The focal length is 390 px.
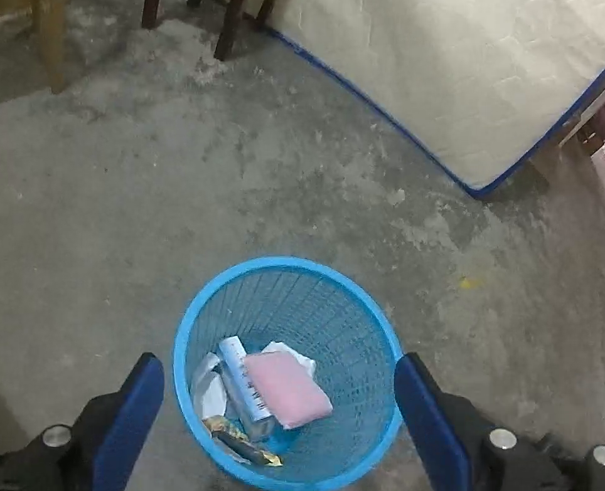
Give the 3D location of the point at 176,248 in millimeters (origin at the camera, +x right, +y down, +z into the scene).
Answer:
(-204, 3, 603)

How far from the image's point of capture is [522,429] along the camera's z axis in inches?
27.93

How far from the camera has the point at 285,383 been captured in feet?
1.497

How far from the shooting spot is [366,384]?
43.1 cm

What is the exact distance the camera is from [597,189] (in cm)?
198.9

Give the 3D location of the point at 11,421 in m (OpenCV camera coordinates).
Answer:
(-0.380, 0.229, 0.361)

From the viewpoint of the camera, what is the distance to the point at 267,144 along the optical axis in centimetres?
82.1

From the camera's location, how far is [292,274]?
1.417ft

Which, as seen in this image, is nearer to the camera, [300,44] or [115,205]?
[115,205]

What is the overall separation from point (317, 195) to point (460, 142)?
0.496m

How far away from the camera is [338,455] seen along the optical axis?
38.2 cm

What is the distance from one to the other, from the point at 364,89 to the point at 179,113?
0.562 metres

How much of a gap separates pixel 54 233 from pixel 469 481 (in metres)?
0.631

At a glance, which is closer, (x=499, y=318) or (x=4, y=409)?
(x=4, y=409)

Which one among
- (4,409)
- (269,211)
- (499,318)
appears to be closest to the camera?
(4,409)

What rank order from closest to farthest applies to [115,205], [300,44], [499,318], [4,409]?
[4,409] → [115,205] → [499,318] → [300,44]

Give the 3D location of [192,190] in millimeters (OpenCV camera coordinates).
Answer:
(-199, -102, 677)

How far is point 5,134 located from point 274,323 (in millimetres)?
633

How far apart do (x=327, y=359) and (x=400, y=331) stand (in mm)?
258

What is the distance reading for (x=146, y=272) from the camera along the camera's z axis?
1.837 ft

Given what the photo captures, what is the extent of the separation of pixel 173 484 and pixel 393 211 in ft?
2.341

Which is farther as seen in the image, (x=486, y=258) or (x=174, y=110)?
(x=486, y=258)

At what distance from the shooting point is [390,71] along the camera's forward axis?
98.7cm
